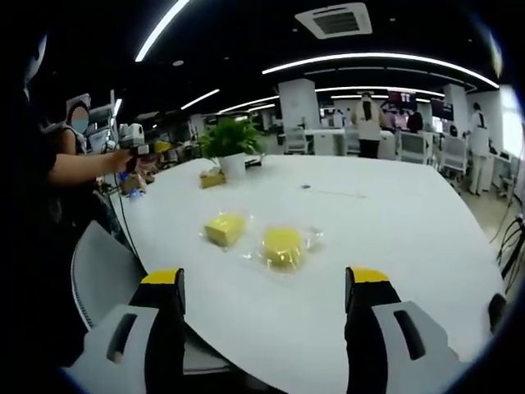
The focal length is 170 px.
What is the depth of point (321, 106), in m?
5.441
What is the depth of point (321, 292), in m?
0.242
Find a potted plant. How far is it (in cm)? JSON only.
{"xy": [232, 139], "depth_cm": 84.2}
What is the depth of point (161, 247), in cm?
41.7
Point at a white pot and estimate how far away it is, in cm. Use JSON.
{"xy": [232, 164], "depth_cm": 89.2}
